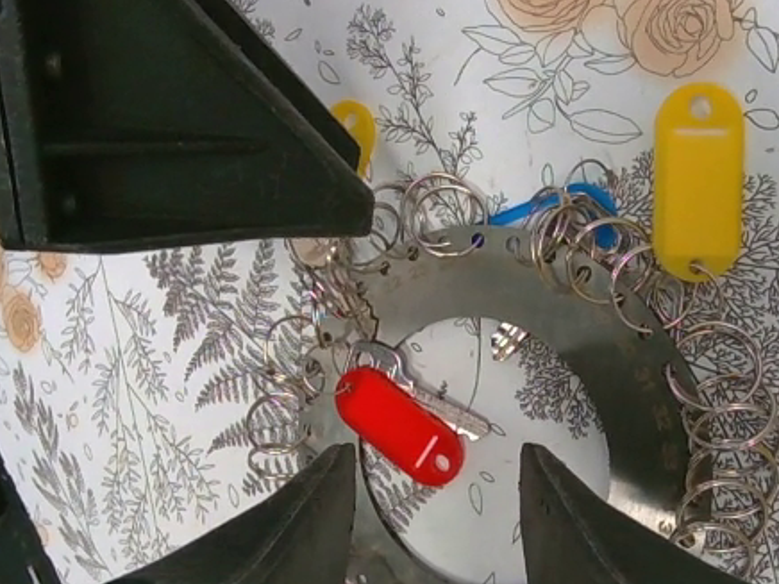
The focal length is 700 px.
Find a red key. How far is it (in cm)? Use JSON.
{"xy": [399, 429], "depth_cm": 22.5}
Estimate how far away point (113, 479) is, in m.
0.308
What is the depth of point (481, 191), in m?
0.210
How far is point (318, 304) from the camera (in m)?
0.243
